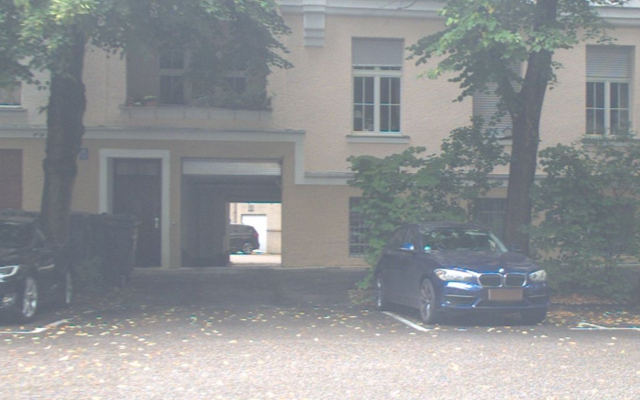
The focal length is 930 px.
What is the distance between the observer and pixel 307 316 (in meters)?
14.3

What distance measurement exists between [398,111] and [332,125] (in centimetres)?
195

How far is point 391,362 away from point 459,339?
2.02 metres

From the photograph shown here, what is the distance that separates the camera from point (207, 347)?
33.3 ft

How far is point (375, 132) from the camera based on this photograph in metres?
23.6

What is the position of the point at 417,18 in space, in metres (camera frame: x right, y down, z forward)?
(2.46, -4.39, 23.37)

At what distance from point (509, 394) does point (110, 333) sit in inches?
234

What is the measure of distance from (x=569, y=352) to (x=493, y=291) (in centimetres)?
290

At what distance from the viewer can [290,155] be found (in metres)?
23.1

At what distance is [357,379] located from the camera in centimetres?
812

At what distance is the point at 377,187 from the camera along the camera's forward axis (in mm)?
16760

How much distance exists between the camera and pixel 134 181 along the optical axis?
2339cm

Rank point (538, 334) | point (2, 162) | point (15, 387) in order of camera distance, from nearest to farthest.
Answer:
point (15, 387), point (538, 334), point (2, 162)

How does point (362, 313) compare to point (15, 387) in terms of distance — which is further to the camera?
point (362, 313)

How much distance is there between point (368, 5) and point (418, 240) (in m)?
10.0

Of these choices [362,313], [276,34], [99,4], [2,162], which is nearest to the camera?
[99,4]

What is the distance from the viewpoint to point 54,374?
849 centimetres

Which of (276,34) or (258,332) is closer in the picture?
(258,332)

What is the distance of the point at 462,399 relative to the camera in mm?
7251

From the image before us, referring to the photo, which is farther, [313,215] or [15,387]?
[313,215]

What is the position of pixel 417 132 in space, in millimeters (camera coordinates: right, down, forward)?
(2464, -1625, 23443)

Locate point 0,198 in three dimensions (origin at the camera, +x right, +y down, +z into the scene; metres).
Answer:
(-7.63, -0.03, 22.87)

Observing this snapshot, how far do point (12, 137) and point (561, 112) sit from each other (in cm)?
1364
